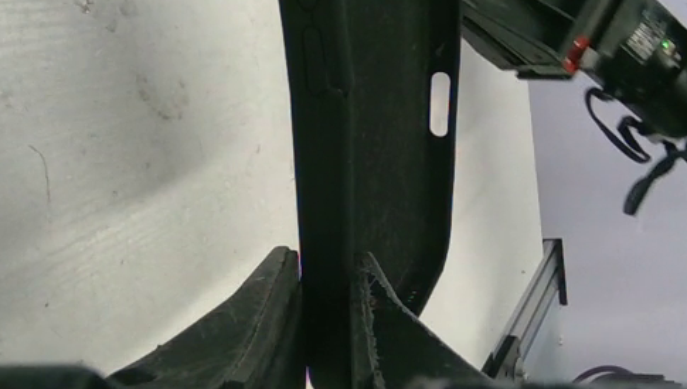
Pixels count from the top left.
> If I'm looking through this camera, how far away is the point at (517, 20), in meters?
about 0.323 m
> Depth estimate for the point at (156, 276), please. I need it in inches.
about 9.0 in
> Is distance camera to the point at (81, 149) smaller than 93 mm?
no
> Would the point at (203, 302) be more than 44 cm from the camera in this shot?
no
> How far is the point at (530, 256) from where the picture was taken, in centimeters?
about 66.6 cm
